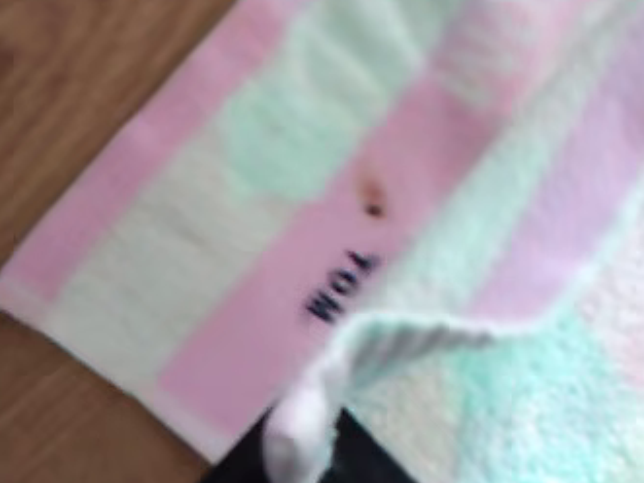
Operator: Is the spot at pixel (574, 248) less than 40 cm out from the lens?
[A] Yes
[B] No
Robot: A
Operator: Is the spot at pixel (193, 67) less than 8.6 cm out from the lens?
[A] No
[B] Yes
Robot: A
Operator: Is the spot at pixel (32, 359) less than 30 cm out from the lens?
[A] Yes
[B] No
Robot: A
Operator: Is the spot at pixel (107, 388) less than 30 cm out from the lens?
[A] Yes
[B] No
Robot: A
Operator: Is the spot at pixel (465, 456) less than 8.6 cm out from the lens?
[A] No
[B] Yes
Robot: A
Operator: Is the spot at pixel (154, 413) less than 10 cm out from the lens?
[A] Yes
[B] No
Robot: B
